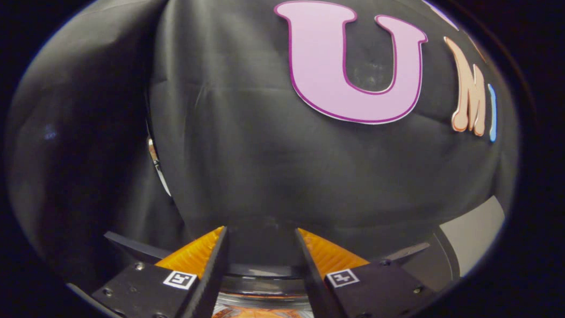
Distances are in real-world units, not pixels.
The distance from point <303, 92> to point <309, 212> is 31 centimeters.
The camera sees point <154, 162> at a depth of 27 centimeters.
The distance between the lens and point <169, 160> is 29 centimeters.
Of point <309, 212> and point <265, 129>, nearest the camera position is point <265, 129>.
Along the camera's viewing axis, point <303, 92> is 30 centimeters out.
